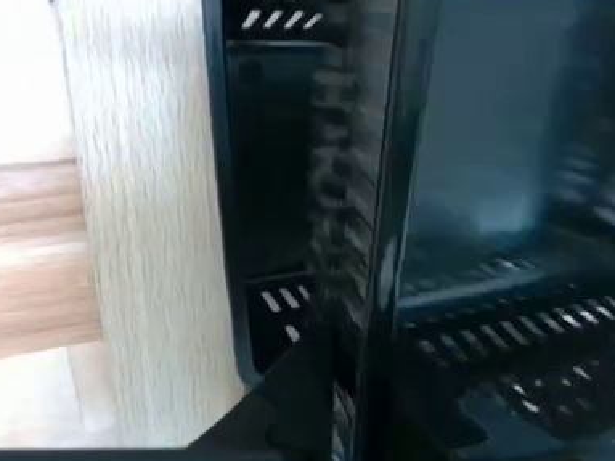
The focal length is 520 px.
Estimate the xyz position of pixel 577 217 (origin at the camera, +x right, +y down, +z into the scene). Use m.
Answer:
(0.122, -0.006, 0.238)

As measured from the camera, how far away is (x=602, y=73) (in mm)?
225

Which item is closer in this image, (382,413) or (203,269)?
(382,413)

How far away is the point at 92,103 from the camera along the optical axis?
0.561ft

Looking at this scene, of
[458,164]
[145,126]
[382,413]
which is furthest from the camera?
[458,164]

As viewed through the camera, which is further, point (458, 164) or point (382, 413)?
point (458, 164)

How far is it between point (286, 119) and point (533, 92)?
0.342 feet

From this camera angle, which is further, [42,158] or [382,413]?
[42,158]

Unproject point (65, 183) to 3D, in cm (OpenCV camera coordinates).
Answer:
(-9.7, -1.8, 20.5)

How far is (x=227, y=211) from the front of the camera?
0.639ft

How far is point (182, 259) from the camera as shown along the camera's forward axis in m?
0.193

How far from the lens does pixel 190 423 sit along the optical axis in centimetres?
20.7

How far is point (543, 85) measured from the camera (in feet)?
0.717

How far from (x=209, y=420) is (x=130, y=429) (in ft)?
0.102

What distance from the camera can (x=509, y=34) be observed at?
207 millimetres

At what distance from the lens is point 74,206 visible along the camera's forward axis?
0.683 feet

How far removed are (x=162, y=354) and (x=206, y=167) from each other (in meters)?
0.073

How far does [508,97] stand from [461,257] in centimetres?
6.8

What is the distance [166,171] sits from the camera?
0.607 ft

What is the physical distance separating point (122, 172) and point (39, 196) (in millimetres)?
48

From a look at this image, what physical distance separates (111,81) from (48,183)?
0.188 feet

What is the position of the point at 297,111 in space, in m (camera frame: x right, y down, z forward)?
(-0.004, -0.045, 0.198)

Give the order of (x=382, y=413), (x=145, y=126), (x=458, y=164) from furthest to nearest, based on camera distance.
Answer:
(x=458, y=164)
(x=145, y=126)
(x=382, y=413)
